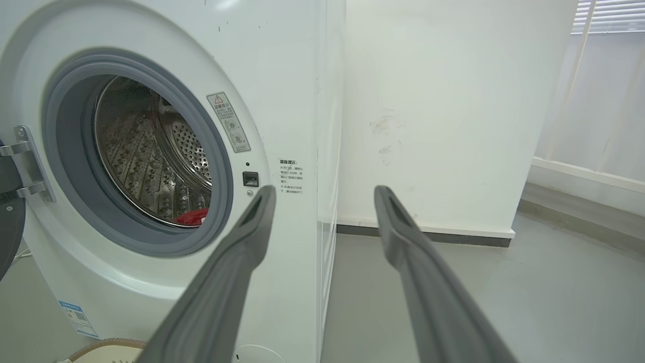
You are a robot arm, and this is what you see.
Find which of the sill seen at (594,172) and the surface at (110,93) lies farther from the camera.
[A] the sill seen at (594,172)
[B] the surface at (110,93)
[A]
In this picture, how far from the camera is the surface at (317,215)?
[A] 714mm
[B] 346mm
[B]
how much deeper in the frame is the surface at (151,321) than the surface at (66,122)
[A] 26mm
[B] 99mm
[C] 51mm
[B]
What's the depth of the red scrap seen at (193,216) in this frame?
[A] 644mm
[B] 165mm
[C] 326mm
[A]
